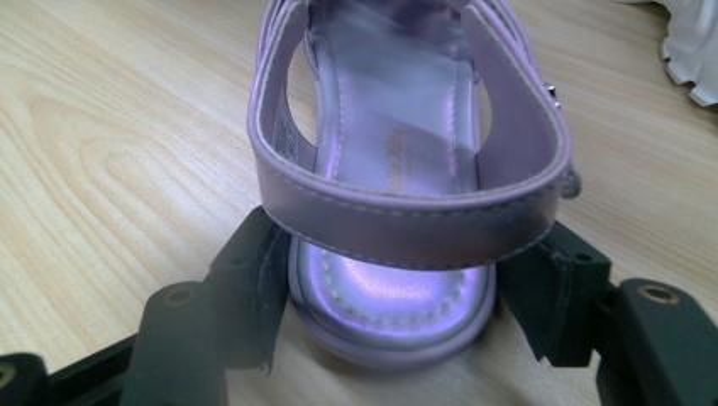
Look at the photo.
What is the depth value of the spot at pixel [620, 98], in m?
0.145 meters
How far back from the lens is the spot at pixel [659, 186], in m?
0.123 meters
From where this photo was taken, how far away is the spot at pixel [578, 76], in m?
0.152 meters
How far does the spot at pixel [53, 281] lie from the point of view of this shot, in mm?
110 millimeters
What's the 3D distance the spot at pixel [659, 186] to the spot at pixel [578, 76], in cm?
5.6 centimeters
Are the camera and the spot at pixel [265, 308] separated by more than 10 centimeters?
no
